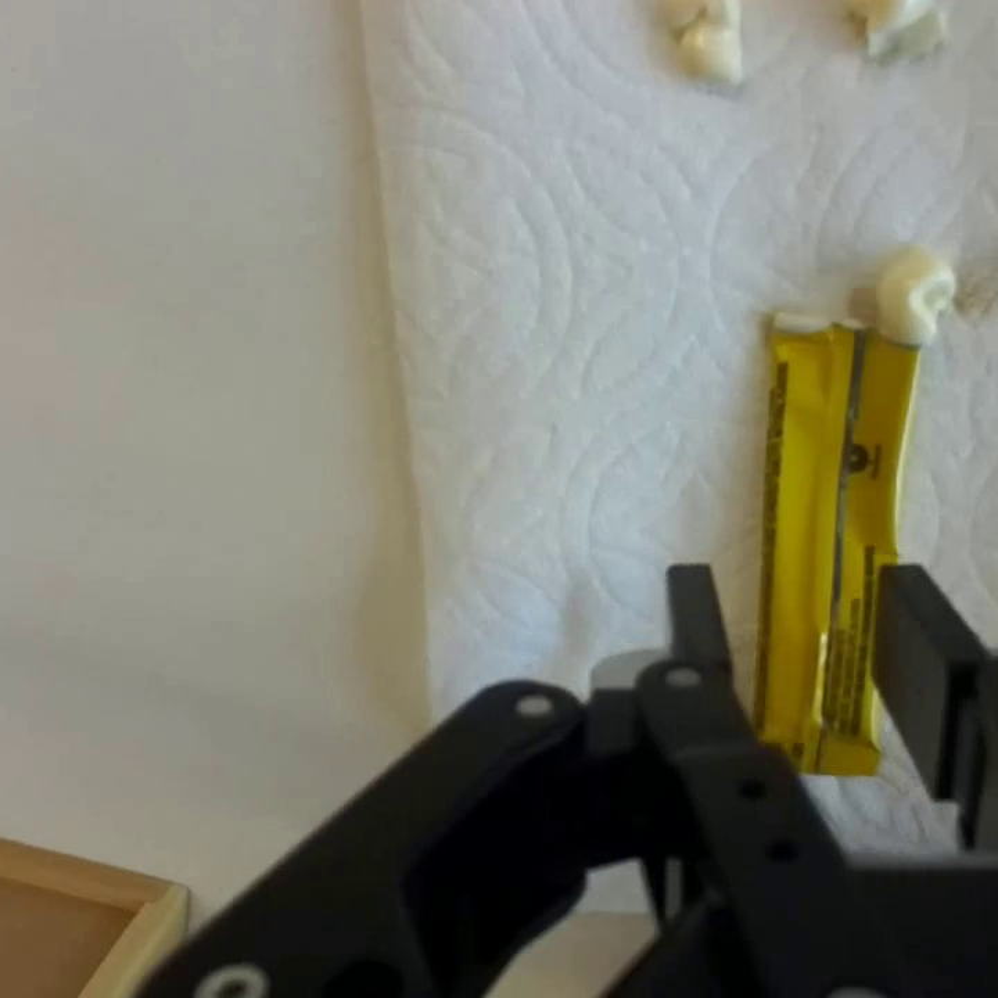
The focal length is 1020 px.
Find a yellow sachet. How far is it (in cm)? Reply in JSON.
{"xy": [804, 555], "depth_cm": 20.3}
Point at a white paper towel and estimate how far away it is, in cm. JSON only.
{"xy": [584, 387], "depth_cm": 19.8}
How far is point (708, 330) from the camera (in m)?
0.192
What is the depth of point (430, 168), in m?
0.186
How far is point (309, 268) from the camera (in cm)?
19.7
